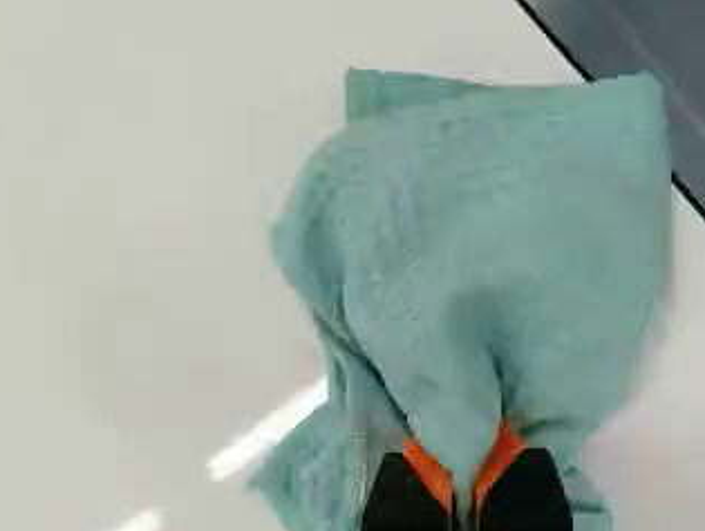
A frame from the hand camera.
Looking at the point at x=491, y=57 and the point at x=558, y=254, the camera sits closer to the point at x=558, y=254.
Comparing the point at x=19, y=487 and the point at x=681, y=48, the more distant object is the point at x=681, y=48.
A straight line from the point at x=491, y=57 to the point at x=166, y=39 would be one hundred sixty-six millimetres long.
Out of the point at x=247, y=411 and the point at x=166, y=39, closest to the camera is the point at x=247, y=411.
